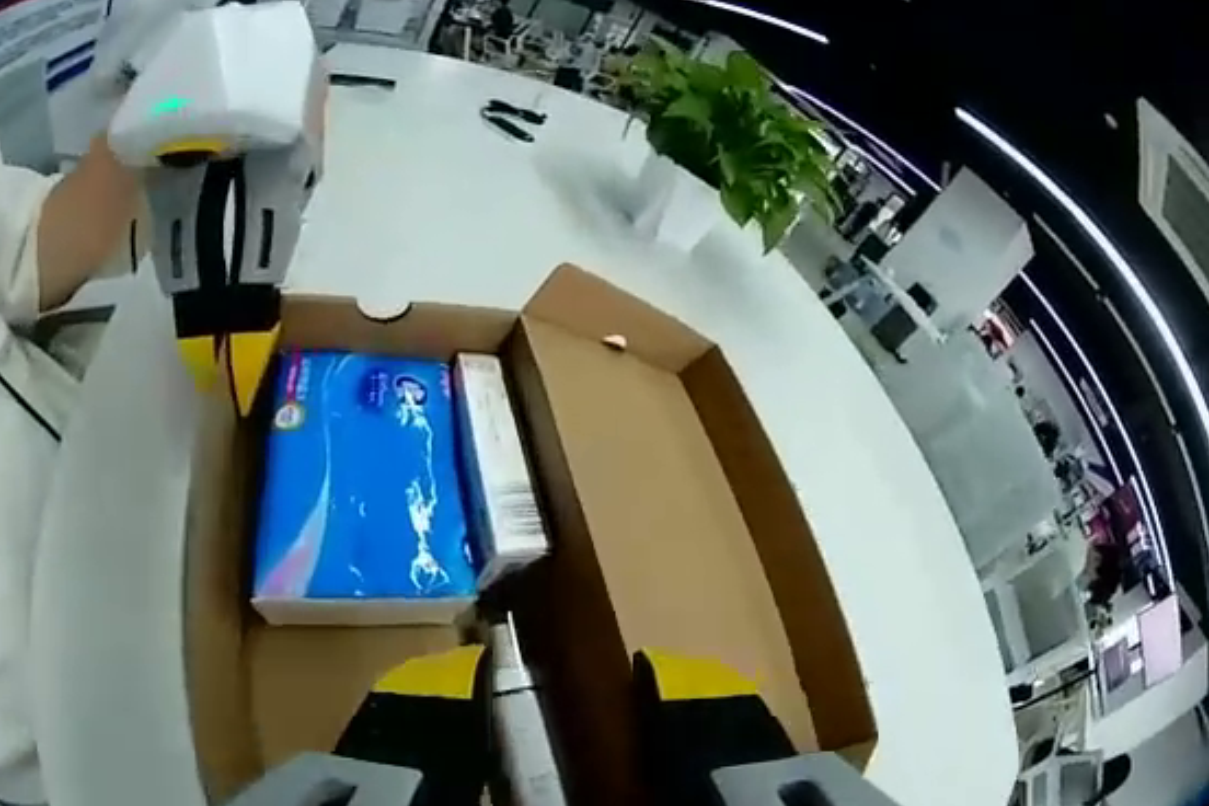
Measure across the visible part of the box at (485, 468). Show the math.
Physical size ≈ 3.1 cm
Edge pixels: (463, 472), (525, 461)
Size in pixels = √((525 - 463)² + (472 - 461)²) = 63 px
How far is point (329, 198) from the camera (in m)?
0.403
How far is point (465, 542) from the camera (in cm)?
20.1
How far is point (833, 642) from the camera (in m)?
0.223
